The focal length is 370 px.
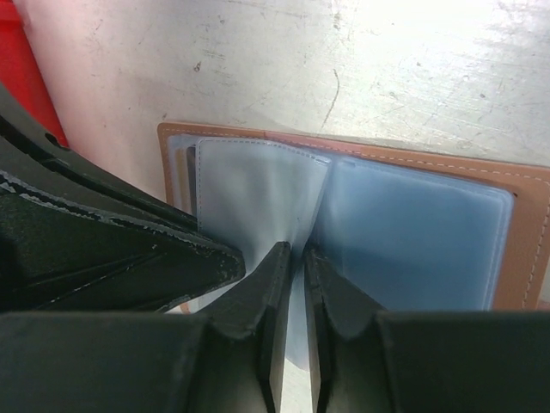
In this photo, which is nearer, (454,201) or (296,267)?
(454,201)

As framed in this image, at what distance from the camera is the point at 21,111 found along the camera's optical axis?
134 mm

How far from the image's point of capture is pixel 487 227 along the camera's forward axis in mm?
103

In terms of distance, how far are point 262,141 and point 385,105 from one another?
0.05 m

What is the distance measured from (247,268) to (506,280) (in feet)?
0.32

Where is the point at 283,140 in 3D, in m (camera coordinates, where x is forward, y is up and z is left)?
(0.144, 0.025, -0.003)

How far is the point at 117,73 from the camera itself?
0.633 feet

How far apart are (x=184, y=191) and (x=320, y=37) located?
9.8 centimetres

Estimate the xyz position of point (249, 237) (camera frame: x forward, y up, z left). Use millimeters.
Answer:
(157, -13, 10)

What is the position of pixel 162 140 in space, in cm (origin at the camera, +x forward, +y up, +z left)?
(18.7, 3.2, 5.4)

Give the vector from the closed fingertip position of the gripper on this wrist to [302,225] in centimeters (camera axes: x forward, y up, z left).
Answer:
(-0.7, 1.1, -0.1)

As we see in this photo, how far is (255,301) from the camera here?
87mm

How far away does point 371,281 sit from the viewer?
0.432 feet

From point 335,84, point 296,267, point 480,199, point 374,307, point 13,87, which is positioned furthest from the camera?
point 13,87

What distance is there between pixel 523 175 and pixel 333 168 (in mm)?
59

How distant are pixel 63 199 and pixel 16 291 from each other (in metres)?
0.03

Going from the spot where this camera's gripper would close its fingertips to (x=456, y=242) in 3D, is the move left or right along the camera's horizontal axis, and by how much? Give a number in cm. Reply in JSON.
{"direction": "right", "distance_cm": 4.6}

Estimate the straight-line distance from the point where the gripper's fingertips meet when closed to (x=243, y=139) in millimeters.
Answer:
50

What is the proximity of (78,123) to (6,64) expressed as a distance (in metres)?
0.05

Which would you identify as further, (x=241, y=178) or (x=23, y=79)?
(x=23, y=79)

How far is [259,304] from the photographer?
8.5 centimetres

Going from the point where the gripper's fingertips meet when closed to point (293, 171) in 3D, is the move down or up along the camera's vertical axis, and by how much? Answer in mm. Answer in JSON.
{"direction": "up", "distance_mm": 31}

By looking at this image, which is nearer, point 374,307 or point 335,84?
point 374,307

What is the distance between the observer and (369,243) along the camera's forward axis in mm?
128

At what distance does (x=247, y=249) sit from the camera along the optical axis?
15.9 cm

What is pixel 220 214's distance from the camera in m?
0.16

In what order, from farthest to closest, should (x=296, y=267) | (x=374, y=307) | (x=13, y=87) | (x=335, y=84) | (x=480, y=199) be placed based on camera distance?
(x=13, y=87)
(x=296, y=267)
(x=335, y=84)
(x=480, y=199)
(x=374, y=307)
